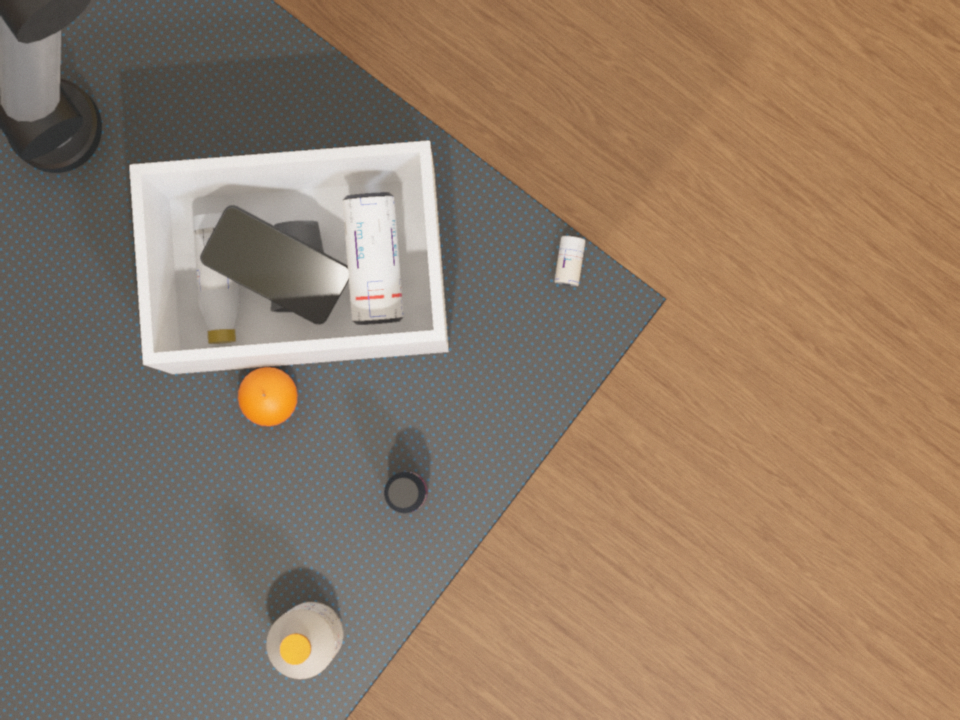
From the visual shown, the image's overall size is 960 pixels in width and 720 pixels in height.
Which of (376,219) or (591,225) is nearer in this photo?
(376,219)

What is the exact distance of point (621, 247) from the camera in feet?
9.430

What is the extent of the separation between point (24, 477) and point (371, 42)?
3.891 feet

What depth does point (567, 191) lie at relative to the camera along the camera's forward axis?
2880 mm

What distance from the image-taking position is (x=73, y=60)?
1.976 m

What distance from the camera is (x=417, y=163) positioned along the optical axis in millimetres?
1861

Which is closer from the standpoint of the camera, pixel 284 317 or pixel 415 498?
pixel 415 498

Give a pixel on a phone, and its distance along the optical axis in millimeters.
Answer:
(275,264), 1867 millimeters

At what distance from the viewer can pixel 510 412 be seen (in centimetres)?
195.1

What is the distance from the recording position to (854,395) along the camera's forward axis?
2.859 m

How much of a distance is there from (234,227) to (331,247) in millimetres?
140

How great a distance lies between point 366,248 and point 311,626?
15.16 inches

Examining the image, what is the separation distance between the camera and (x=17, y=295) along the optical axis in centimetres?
195.9

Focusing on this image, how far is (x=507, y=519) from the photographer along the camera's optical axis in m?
2.847

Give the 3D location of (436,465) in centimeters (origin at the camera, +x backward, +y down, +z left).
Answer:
(-194.8, 11.4, 4.7)

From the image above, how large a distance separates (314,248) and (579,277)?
291mm

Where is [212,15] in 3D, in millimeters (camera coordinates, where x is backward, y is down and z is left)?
(-1979, -378, 294)

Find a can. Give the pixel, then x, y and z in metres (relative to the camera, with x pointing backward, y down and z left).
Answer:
(373, 258), at (-1.836, -0.103, 0.109)

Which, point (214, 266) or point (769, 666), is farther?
point (769, 666)
